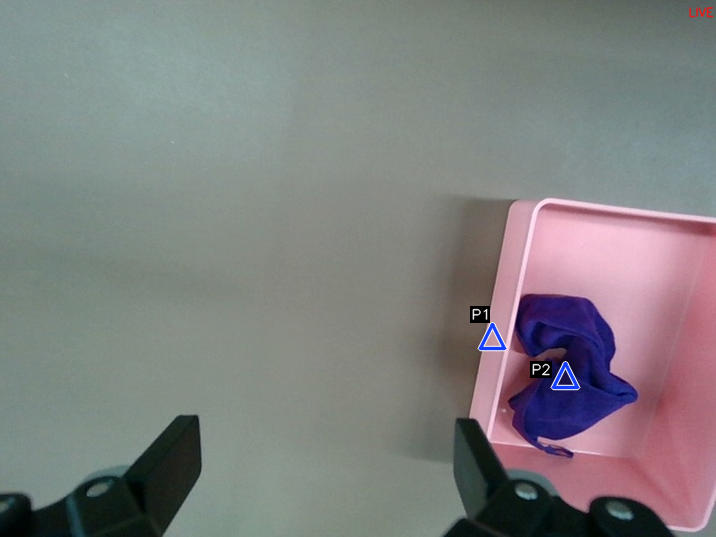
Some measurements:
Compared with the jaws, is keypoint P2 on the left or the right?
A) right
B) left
A)
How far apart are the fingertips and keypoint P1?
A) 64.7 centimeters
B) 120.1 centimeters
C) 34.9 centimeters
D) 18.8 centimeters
C)
